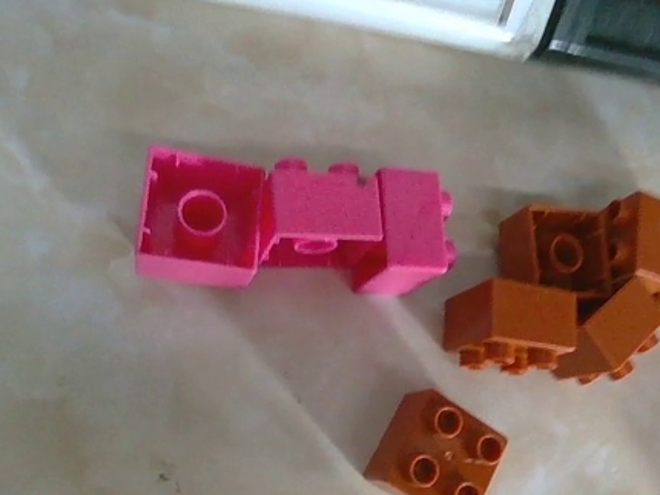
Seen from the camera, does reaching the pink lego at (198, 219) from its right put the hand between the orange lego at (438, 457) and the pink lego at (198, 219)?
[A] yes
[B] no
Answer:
[A] yes
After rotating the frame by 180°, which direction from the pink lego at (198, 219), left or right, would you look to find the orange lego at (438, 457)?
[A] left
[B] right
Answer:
[A] left
